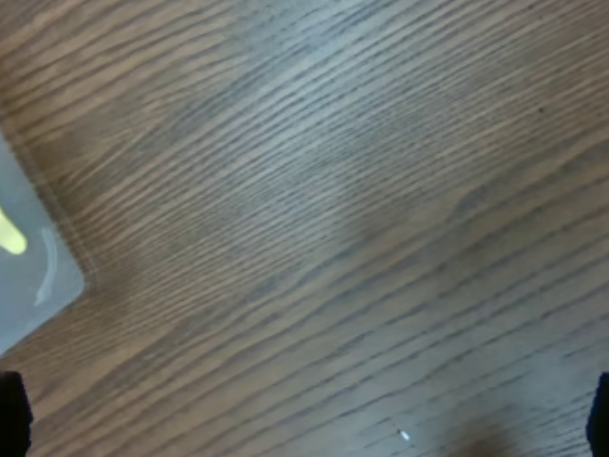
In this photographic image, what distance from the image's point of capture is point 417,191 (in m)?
0.262

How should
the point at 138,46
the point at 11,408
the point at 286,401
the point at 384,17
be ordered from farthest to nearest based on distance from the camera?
1. the point at 286,401
2. the point at 138,46
3. the point at 384,17
4. the point at 11,408

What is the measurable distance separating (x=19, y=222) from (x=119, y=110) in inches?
2.99

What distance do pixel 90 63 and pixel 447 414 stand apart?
235 mm

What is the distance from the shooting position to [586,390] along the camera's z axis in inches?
10.48

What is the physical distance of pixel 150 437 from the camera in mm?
310

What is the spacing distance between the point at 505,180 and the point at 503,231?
0.022 m

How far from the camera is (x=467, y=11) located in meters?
0.244

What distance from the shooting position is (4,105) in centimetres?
28.9

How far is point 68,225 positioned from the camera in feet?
0.969

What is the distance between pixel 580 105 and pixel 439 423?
0.155 meters

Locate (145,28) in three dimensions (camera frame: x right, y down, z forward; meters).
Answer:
(-0.074, -0.093, 0.269)

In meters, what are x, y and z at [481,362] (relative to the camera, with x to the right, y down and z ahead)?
(0.080, 0.060, 0.272)

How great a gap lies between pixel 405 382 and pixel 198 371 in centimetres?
10.0

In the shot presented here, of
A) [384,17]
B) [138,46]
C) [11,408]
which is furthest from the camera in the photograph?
[138,46]

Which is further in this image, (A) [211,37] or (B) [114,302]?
(B) [114,302]

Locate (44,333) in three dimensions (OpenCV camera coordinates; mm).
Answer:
(-135, 54, 310)

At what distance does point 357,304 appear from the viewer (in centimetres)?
27.7

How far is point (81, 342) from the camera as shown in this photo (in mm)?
307

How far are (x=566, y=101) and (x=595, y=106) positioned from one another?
0.012 meters

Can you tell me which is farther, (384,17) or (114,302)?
(114,302)

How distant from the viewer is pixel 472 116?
0.826 feet
